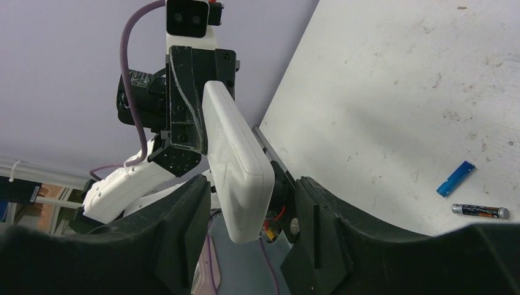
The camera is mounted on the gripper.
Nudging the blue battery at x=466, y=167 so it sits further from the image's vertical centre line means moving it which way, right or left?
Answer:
Right
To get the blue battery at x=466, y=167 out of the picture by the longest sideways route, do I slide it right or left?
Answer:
Left
